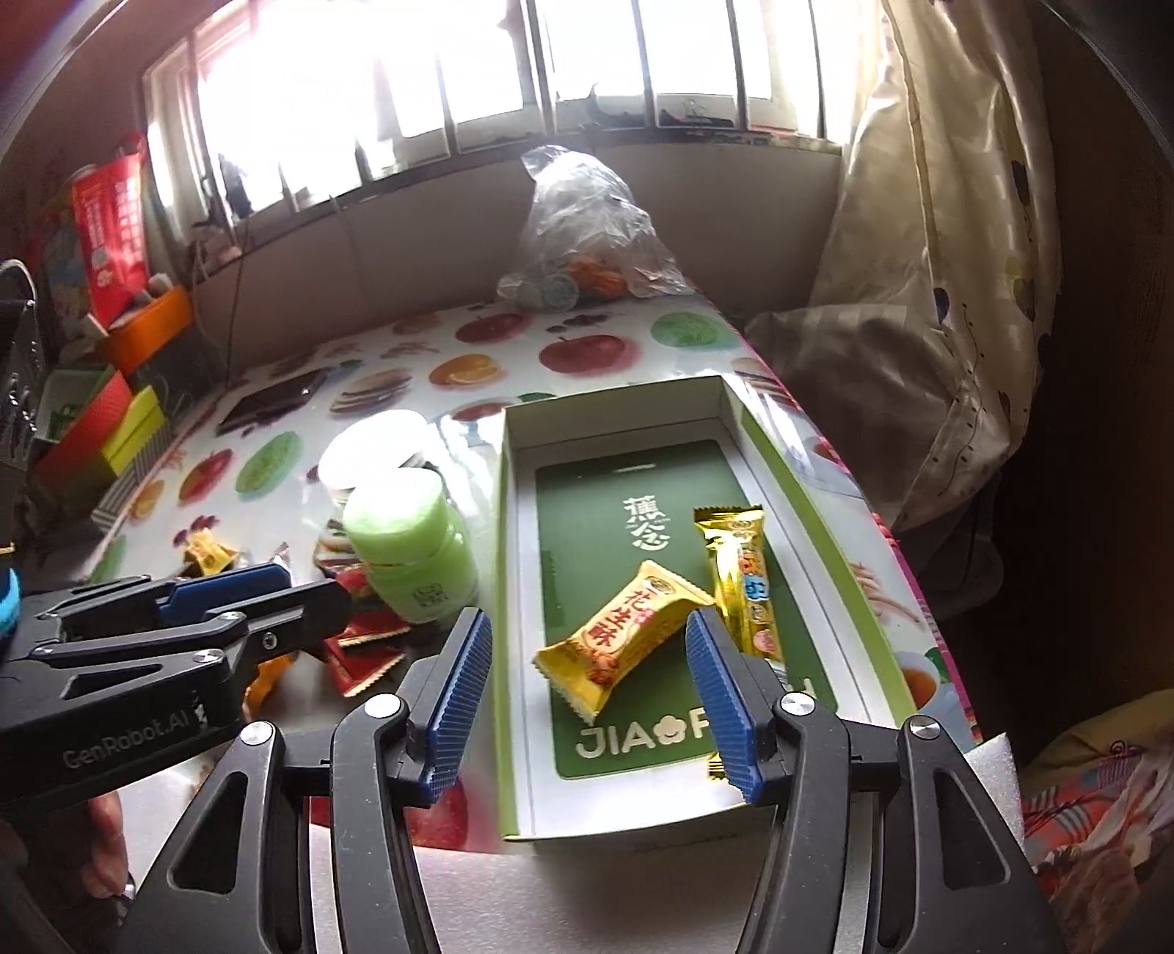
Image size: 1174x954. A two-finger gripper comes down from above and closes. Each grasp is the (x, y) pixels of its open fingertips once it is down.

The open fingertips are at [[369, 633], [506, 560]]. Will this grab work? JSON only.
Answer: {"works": false, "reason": "slips"}

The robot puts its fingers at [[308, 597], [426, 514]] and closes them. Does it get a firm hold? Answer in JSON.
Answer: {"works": false, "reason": "finger_hits_object"}

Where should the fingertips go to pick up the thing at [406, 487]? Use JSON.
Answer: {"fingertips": [[348, 586], [478, 509]]}

